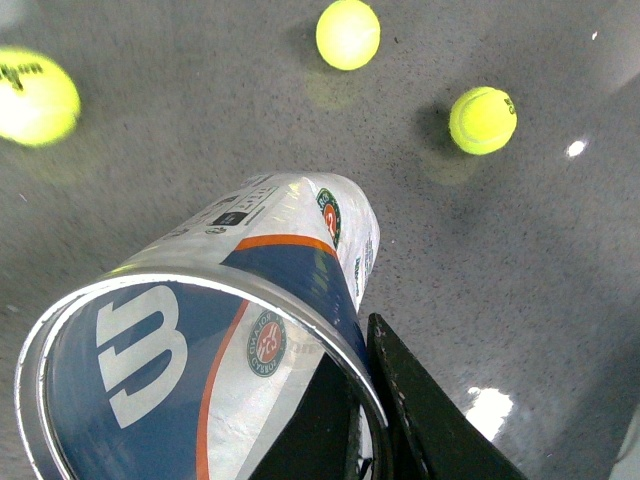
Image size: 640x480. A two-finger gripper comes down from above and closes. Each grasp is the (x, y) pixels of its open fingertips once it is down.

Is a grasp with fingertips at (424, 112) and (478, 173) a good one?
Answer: No

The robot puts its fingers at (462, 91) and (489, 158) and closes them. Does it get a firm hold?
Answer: Yes

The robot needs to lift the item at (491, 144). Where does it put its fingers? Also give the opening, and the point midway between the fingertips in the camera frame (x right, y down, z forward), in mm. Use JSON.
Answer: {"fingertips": [[446, 96], [511, 151]], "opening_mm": 89, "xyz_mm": [168, -128, 418]}

